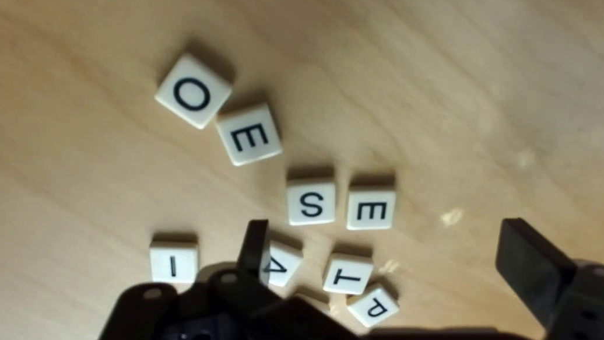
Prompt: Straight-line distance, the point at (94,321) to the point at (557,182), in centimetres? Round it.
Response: about 20 cm

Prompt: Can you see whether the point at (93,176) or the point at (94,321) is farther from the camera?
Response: the point at (94,321)

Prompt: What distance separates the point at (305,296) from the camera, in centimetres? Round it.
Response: about 19 cm

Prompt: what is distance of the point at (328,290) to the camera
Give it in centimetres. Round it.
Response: about 18 cm

